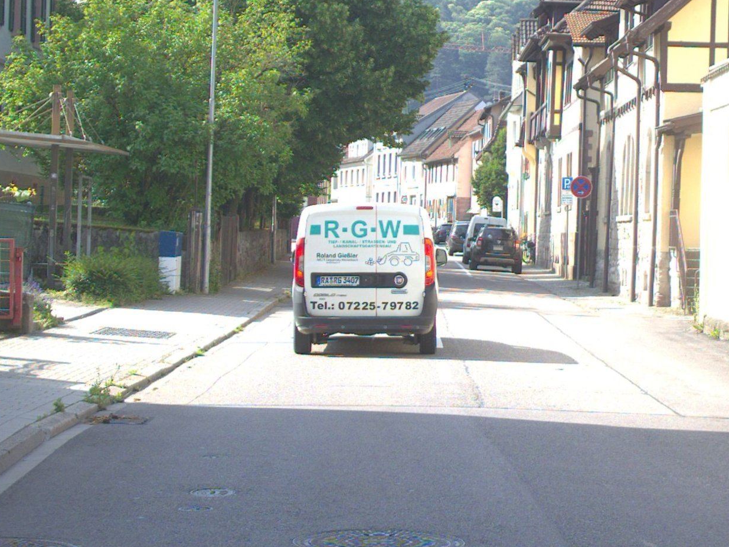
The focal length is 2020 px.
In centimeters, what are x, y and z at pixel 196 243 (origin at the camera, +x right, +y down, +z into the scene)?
(-320, -56, 3870)

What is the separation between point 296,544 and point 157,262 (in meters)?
25.4

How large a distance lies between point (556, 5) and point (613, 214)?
17471 millimetres

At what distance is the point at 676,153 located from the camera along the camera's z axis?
42.0 meters

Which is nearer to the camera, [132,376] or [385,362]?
[132,376]

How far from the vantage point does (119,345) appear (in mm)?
23788

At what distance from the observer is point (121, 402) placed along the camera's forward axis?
16.8m

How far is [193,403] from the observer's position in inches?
696

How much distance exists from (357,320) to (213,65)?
20559 millimetres

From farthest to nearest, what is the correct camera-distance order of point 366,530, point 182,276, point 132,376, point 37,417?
point 182,276 > point 132,376 > point 37,417 > point 366,530

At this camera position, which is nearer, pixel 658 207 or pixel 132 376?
pixel 132 376

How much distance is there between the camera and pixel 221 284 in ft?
131

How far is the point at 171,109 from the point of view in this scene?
40371mm

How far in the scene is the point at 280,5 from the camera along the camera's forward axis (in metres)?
50.7

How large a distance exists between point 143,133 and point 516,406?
2424 cm

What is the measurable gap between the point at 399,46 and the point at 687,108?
15.6m

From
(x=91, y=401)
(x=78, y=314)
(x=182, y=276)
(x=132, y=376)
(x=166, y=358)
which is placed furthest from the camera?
(x=182, y=276)

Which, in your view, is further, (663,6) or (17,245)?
(663,6)

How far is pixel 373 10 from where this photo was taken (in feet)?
186

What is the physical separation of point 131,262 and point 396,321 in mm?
11560

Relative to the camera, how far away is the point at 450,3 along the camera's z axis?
57.9m

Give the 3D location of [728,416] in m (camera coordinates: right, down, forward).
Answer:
(3.18, 1.24, 17.60)

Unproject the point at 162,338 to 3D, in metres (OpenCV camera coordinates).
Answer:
(-2.54, 0.82, 25.54)
